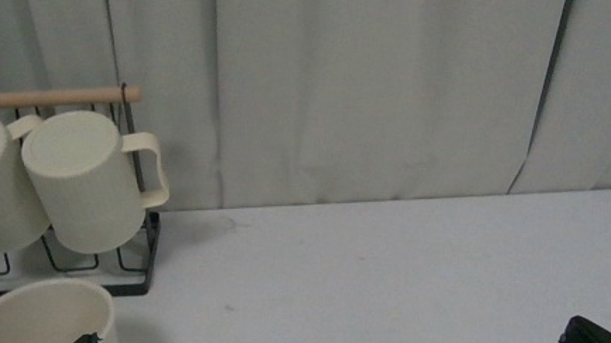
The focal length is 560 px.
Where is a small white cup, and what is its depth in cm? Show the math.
Location: (74, 154)
Endpoints: (71, 111), (130, 238)
Size in the image = √((130 - 71)² + (238 - 111)²) = 140 px
Real size ≈ 11.4 cm
Distance = focal length · real size / size in the image = 560 · 11.4 / 140 = 45.6 cm
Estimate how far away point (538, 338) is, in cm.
46.1
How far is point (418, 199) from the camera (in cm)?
65.5
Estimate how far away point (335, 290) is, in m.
0.518
